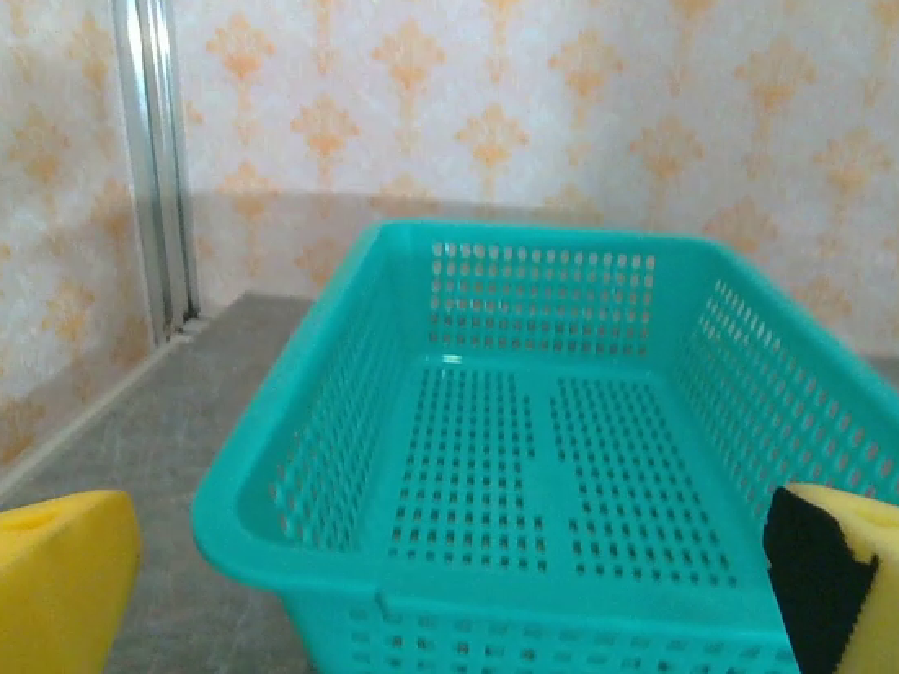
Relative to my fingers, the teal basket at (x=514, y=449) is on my right.
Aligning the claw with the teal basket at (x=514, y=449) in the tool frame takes 41 mm to the right and 188 mm down.
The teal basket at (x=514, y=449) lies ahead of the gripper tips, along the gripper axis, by 238 mm.
